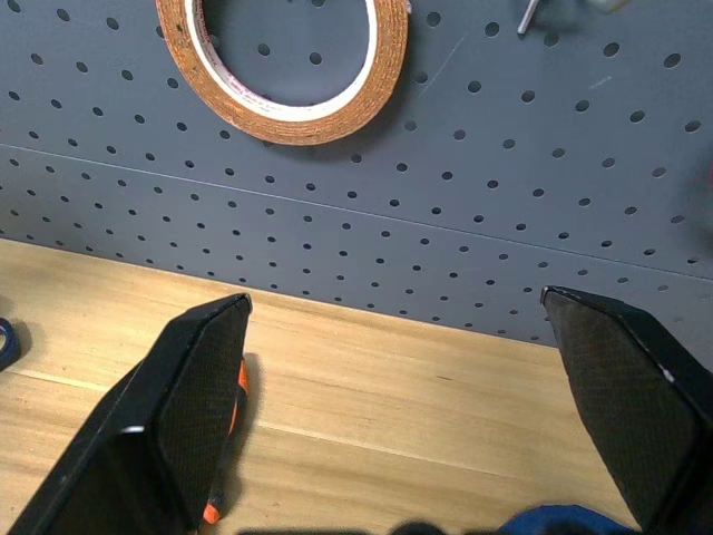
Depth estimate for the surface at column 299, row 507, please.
0.237 m.
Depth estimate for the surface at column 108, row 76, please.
0.219 m.
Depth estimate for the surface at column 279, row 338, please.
0.305 m.
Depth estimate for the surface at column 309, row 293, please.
0.321 m.
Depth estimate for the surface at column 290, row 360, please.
0.295 m.
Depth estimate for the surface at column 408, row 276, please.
0.293 m.
